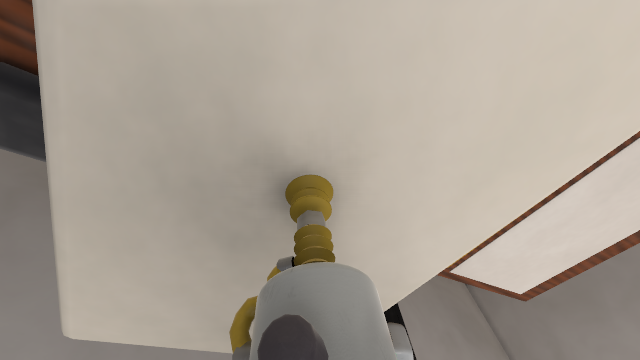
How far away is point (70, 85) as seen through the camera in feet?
0.276

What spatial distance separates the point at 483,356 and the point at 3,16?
256.7cm

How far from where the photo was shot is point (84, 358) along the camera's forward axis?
0.776 meters

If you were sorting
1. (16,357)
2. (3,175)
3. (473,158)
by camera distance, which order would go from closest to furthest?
(473,158) → (16,357) → (3,175)

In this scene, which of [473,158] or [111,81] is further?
[473,158]

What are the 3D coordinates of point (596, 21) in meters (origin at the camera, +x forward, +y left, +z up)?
(0.086, -0.100, 0.057)

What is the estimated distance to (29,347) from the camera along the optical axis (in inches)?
29.03

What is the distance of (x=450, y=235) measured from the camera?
15.6 centimetres

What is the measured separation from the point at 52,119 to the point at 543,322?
2.606 meters

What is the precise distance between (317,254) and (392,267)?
107 mm

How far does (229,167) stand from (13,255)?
1.345 metres

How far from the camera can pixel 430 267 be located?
177mm

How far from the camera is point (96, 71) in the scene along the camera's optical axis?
0.270 ft

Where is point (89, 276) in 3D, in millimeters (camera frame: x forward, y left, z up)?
(149, 144, -60)

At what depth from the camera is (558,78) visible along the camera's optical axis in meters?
0.098

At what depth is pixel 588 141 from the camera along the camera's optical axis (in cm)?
11.9

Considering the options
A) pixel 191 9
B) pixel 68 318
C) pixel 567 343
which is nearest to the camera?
pixel 191 9

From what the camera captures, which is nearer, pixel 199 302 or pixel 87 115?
pixel 87 115

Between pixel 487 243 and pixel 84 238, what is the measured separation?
2.788ft

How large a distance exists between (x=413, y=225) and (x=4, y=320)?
127.8 cm

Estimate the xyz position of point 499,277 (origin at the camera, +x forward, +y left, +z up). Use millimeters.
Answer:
(817, -613, -333)

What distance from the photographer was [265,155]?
108 mm

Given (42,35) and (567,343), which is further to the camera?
(567,343)
